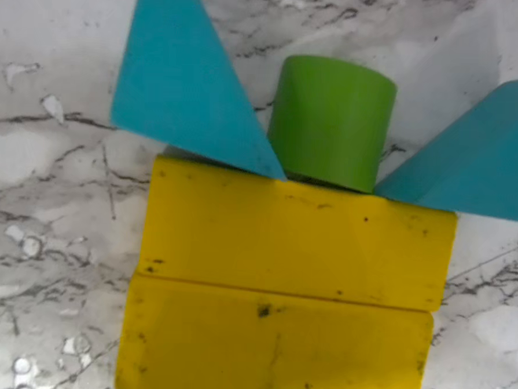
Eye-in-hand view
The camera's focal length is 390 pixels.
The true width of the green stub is 3.3 centimetres.
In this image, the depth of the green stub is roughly 10.5 centimetres.
